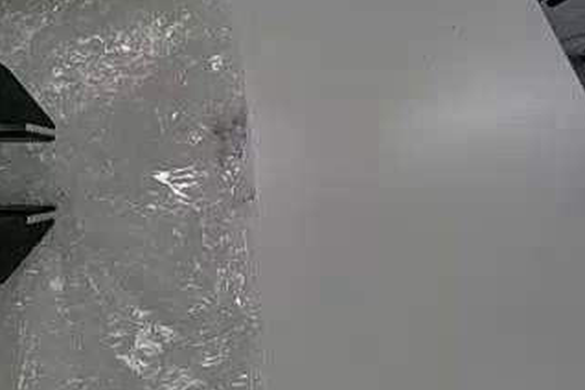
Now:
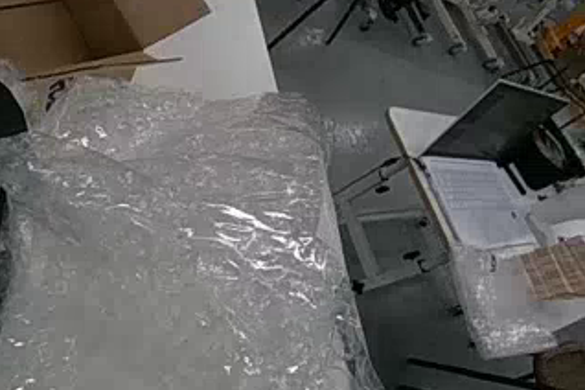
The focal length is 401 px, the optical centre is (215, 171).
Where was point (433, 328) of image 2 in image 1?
out of view
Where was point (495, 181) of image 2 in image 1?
out of view
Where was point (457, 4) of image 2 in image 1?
out of view
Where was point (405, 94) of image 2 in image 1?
out of view
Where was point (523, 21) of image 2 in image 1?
out of view
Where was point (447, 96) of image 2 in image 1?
out of view
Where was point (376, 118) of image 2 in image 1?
out of view
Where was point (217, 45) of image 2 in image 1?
out of view
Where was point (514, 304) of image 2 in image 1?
out of view
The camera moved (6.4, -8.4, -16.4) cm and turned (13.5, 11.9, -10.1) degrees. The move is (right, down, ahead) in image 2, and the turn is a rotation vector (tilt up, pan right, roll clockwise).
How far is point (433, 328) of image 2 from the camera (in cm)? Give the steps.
Same point in image 1: out of view, so can't triangulate
Estimated depth ≈ 178.9 cm
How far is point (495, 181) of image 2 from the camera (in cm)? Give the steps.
Same point in image 1: out of view, so can't triangulate
Estimated depth ≈ 110.1 cm
